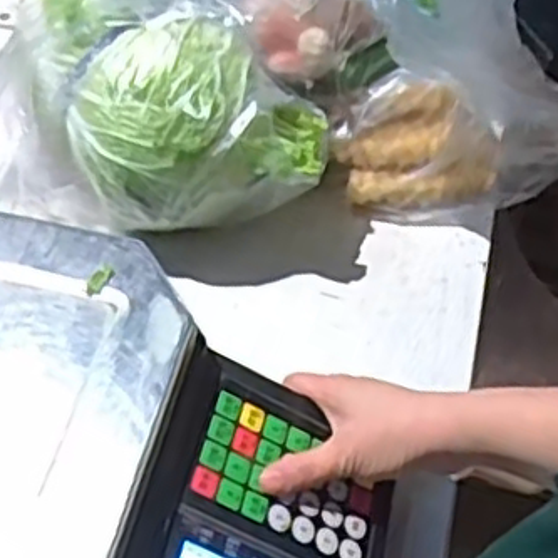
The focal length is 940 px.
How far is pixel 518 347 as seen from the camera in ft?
3.439

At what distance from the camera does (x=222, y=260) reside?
753 millimetres

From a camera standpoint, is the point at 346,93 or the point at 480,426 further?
the point at 346,93

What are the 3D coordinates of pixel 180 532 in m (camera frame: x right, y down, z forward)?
(-0.054, 0.139, 0.527)

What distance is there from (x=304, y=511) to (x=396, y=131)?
13.73 inches

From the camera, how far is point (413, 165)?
0.781 m

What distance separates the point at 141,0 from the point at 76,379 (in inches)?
12.34

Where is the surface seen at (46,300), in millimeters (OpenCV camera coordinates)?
(-138, 13, 557)

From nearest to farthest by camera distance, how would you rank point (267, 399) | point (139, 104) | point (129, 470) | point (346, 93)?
point (129, 470) < point (267, 399) < point (139, 104) < point (346, 93)

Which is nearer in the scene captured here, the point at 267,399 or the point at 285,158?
the point at 267,399

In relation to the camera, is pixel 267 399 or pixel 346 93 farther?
pixel 346 93

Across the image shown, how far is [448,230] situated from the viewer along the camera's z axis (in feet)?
2.594

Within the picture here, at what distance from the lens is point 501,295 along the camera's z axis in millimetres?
1006

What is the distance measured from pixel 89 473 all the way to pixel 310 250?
302mm

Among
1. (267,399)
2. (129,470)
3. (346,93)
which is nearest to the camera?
(129,470)

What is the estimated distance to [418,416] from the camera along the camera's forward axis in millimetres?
547

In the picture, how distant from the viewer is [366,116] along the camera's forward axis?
2.521 feet

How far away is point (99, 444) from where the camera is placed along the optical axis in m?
0.532

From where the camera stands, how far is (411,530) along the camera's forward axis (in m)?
0.638

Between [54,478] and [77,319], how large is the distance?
3.56 inches

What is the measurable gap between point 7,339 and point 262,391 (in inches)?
6.19

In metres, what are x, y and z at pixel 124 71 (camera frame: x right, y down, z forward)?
(-0.111, -0.150, 0.671)

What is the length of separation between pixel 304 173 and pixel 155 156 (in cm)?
11.0
